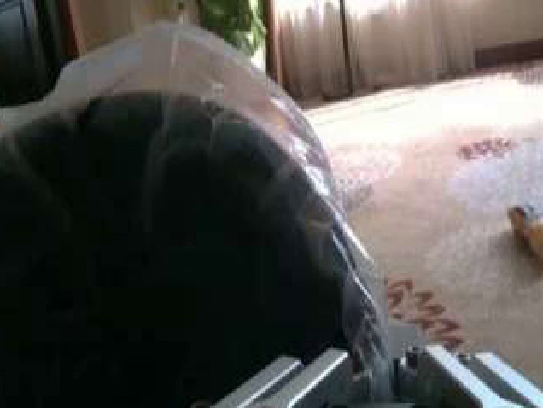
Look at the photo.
Prompt: Guess how far pixel column 525, row 243 is from the lens. (in m) Just the number.
Response: 1.23

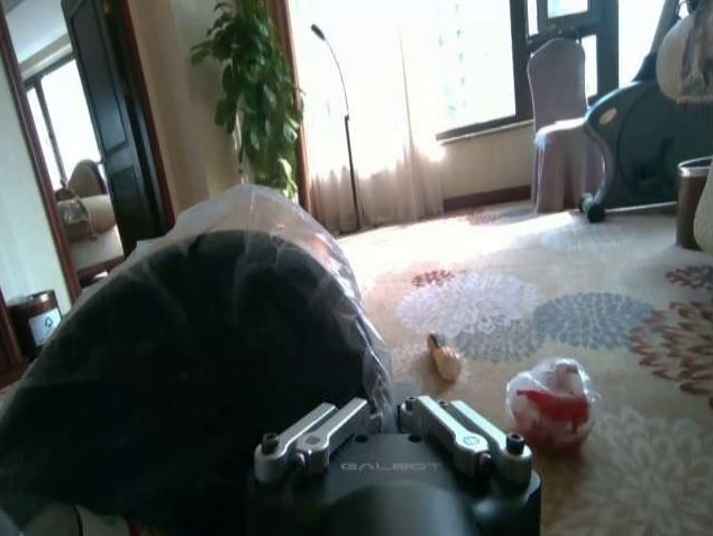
Prompt: Guess how far pixel column 373, row 251 is from the lens. (in m) Just the number.
Response: 2.59

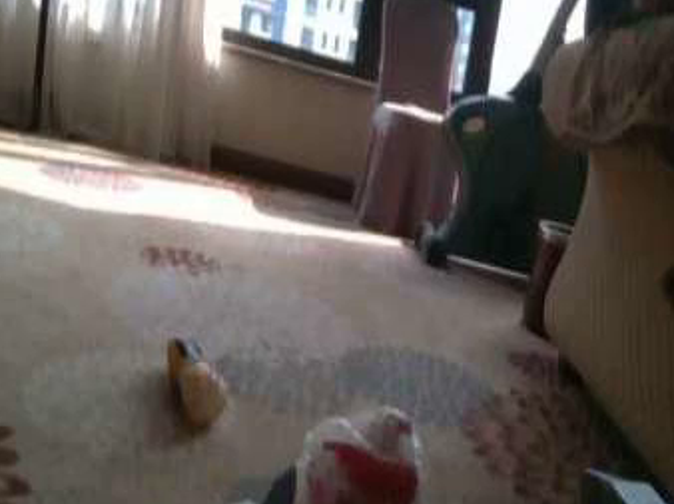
Prompt: Guess how far pixel column 361, row 166 is from the lens. (in m) Just the number.
Response: 3.35

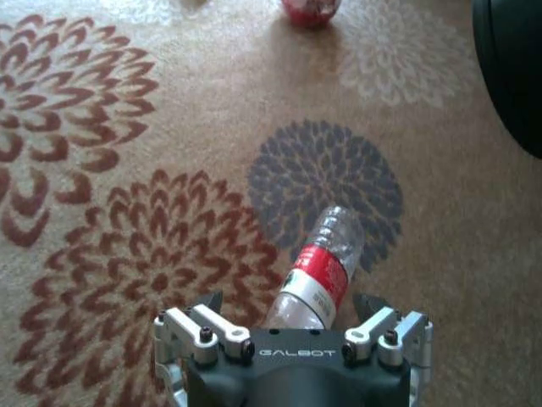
Prompt: Guess how far pixel column 467, row 199 is from the lens. (in m) Just the number.
Response: 0.42

